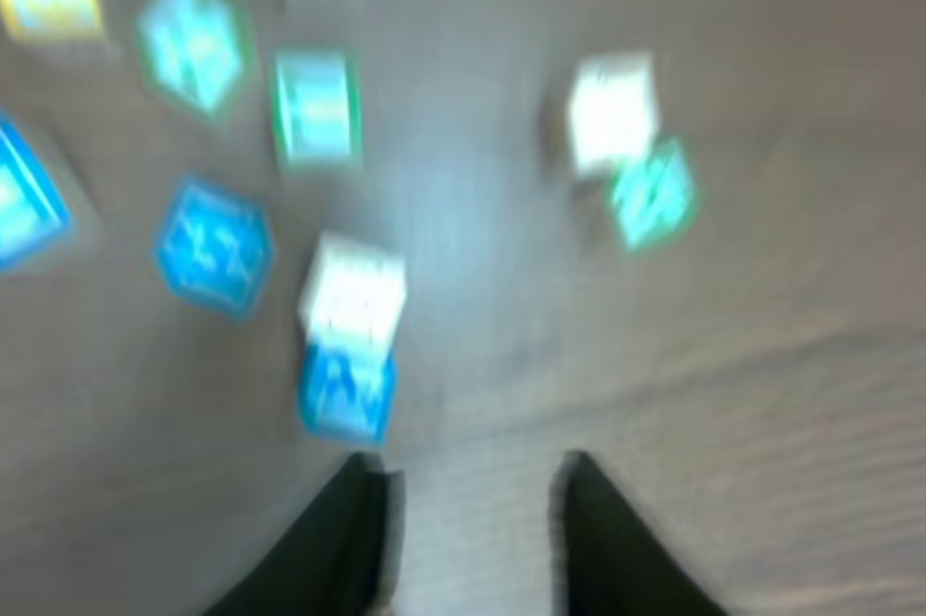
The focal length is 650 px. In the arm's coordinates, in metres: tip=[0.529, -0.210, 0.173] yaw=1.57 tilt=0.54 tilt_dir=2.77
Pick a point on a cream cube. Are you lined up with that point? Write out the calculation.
Cream cube: pixel (613, 110)
Going straight down, the gripper lands at: (366, 366)
Gap right in the picture: about 0.102 m
Gap up in the picture: about 0.102 m
Picture right, in the arm's axes = (cos(yaw), sin(yaw)) = (cos(1.57), sin(1.57)) = (0.001, 1.000)
Picture up, in the arm's axes = (-sin(yaw), cos(yaw)) = (-1.000, 0.001)
Move = gap right * picture right + gap up * picture up = 0.102 * (0.001, 1.000) + 0.102 * (-1.000, 0.001) = (-0.102, 0.102) m
Target = tip + move = (0.529, -0.210) + (-0.102, 0.102) = (0.427, -0.108) m
Length of the move = sqrt((-0.102)^2 + 0.102^2) = 0.144 m
Lined up (within 0.02 m)? 0.144 >= 0.02, so no
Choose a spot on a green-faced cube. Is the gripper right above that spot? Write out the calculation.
Green-faced cube: pixel (653, 190)
Going straight down, the gripper lands at: (366, 366)
Gap right in the picture: about 0.118 m
Gap up in the picture: about 0.069 m
Picture right, in the arm's axes = (cos(yaw), sin(yaw)) = (cos(1.57), sin(1.57)) = (0.001, 1.000)
Picture up, in the arm's axes = (-sin(yaw), cos(yaw)) = (-1.000, 0.001)
Move = gap right * picture right + gap up * picture up = 0.118 * (0.001, 1.000) + 0.069 * (-1.000, 0.001) = (-0.069, 0.118) m
Target = tip + move = (0.529, -0.210) + (-0.069, 0.118) = (0.460, -0.092) m
Length of the move = sqrt((-0.069)^2 + 0.118^2) = 0.137 m
Lined up (within 0.02 m)? 0.137 >= 0.02, so no
